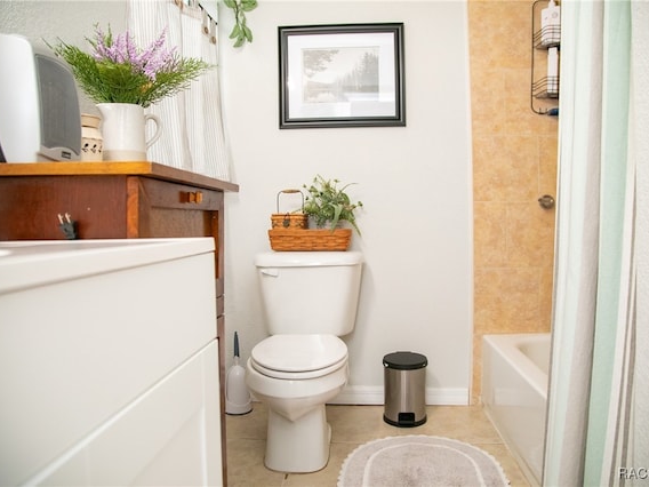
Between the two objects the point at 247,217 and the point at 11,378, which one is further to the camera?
the point at 247,217

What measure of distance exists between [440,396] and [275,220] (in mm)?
1230

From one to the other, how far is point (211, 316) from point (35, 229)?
1.40ft

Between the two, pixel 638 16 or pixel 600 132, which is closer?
pixel 638 16

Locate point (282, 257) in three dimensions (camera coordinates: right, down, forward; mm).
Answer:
(-186, 64, 2010)

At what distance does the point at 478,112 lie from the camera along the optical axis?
2.20 meters

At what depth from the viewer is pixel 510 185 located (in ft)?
7.26

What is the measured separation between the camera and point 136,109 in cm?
108

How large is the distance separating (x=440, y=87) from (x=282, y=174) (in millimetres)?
906

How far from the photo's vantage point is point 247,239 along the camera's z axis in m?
2.33

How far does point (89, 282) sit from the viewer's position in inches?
16.8

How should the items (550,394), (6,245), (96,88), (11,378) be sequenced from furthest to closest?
(96,88), (550,394), (6,245), (11,378)

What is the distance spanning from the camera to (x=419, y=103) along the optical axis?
2.24 meters

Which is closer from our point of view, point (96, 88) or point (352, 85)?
point (96, 88)

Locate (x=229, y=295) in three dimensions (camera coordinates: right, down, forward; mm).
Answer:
(-499, 273, 2363)

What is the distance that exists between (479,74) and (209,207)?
1.60m

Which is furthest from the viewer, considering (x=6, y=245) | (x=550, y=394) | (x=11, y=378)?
(x=550, y=394)

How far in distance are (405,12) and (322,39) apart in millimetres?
433

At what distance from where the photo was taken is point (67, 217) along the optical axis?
0.91 metres

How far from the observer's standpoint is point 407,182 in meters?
2.26

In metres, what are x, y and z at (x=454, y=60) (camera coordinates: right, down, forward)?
(0.65, -0.92, 2.22)

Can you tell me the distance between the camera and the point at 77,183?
91 cm

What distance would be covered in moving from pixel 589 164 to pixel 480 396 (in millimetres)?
1771
